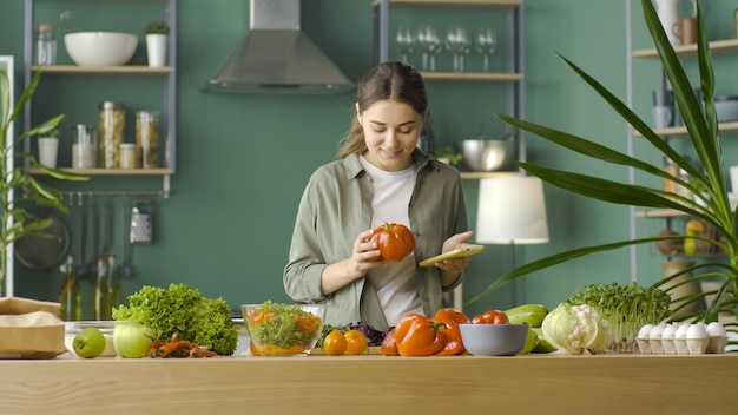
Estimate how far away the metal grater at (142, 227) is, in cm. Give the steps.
Opposite edges: (137, 207), (136, 243)
Real span ≈ 17.8 cm
Span in the image = √((137 - 136)² + (243 - 207)²) = 36 px
Focal length ≈ 1220 px
Depth = focal length · real span / span in the image = 1220 · 17.8 / 36 = 603.2 cm
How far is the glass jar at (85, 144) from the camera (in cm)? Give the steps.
Opposite edges: (83, 124), (83, 169)
Real span ≈ 21.7 cm
Span in the image = 169 - 124 = 45 px
Depth = focal length · real span / span in the image = 1220 · 21.7 / 45 = 588.3 cm
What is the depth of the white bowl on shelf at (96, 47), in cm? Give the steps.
Opposite edges: (64, 46), (137, 46)
Real span ≈ 34.8 cm
Span in the image = 137 - 64 = 73 px
Depth = focal length · real span / span in the image = 1220 · 34.8 / 73 = 581.6 cm
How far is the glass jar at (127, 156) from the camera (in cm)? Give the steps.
Opposite edges: (129, 143), (129, 169)
Real span ≈ 12.7 cm
Span in the image = 169 - 143 = 26 px
Depth = focal length · real span / span in the image = 1220 · 12.7 / 26 = 595.9 cm
